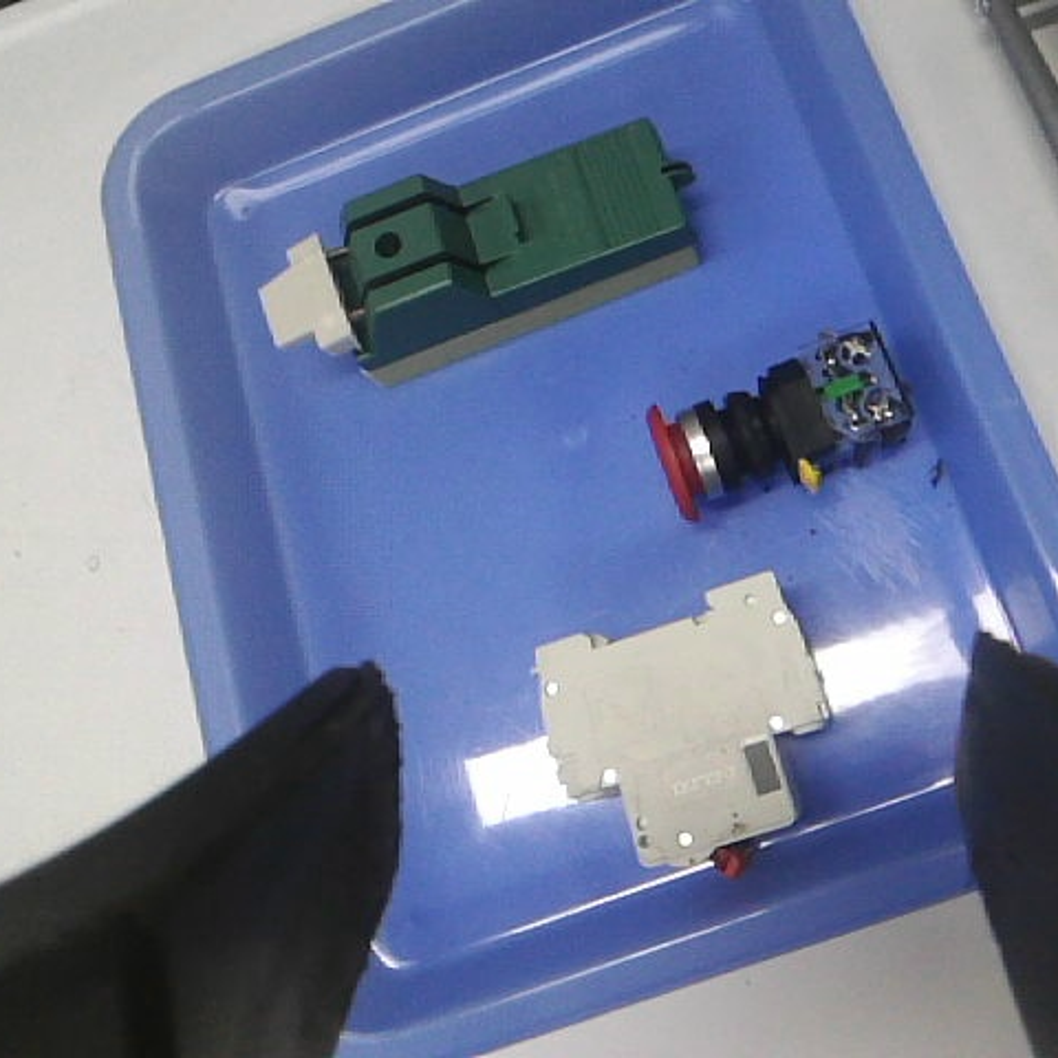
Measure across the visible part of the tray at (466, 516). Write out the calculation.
True span ≈ 26.1 cm
Edges: (187, 645), (983, 322)
Span in pixels = √((983 − 187)² + (645 − 322)²) = 859 px
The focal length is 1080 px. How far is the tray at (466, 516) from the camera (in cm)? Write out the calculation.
Depth = focal length × true span ÷ span in pixels = 1080 × 26.1 ÷ 859 = 32.8 cm
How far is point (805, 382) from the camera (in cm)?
32.1
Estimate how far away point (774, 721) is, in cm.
29.2
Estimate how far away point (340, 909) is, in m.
0.10
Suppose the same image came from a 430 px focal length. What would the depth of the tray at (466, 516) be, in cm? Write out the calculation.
Depth = focal length × true span ÷ span in pixels = 430 × 26.1 ÷ 859 = 13.1 cm
